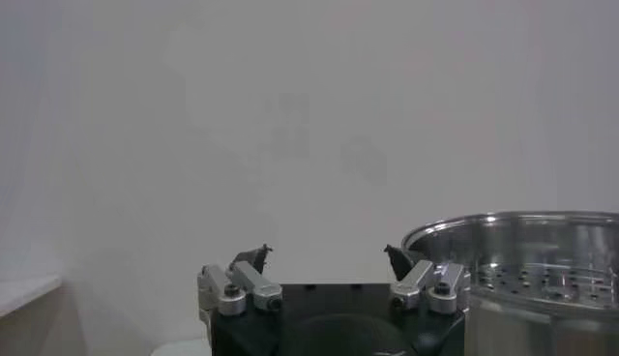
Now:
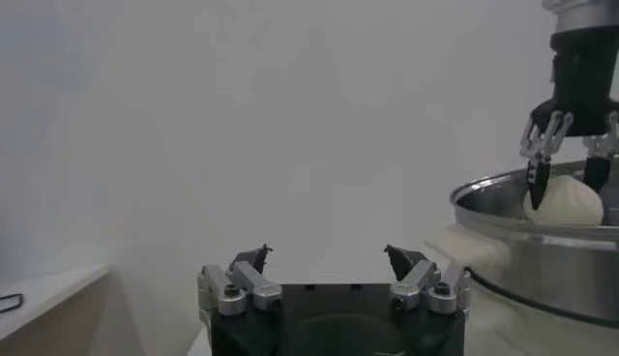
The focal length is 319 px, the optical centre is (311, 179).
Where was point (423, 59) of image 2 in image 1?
[396, 94]
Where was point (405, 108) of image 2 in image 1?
[376, 141]
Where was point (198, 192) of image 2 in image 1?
[162, 209]
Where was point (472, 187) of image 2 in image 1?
[426, 230]
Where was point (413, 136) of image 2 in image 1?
[382, 169]
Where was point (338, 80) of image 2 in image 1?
[311, 108]
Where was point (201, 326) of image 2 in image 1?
[155, 346]
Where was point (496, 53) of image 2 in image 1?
[468, 94]
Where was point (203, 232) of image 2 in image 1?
[164, 249]
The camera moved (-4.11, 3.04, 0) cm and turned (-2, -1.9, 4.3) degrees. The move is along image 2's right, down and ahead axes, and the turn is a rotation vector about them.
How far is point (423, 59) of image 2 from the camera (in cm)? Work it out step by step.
Same point in image 1: (396, 94)
Lens distortion: small
Without the rotation = (396, 94) rotated by (2, 1.9, -4.3) degrees = (401, 74)
Disparity in x = 401 - 423 = -22 px
Pixels from centre = 401 - 311 = 90 px
Depth = (focal length * move right - pixels from centre * move ahead) / disparity = (319 * (-4.11) - 90 * 0) / (-22) = (-1311.09 - 0) / (-22) = -1311.09 / (-22) = 59.6 cm
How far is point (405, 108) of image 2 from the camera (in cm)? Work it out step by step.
Same point in image 1: (376, 141)
Lens distortion: small
Without the rotation = (376, 141) rotated by (2, 1.9, -4.3) degrees = (384, 124)
Disparity in x = 384 - 405 = -21 px
Pixels from centre = 384 - 311 = 73 px
Depth = (focal length * move right - pixels from centre * move ahead) / disparity = (319 * (-4.11) - 73 * 0) / (-21) = (-1311.09 - 0) / (-21) = -1311.09 / (-21) = 62.4 cm
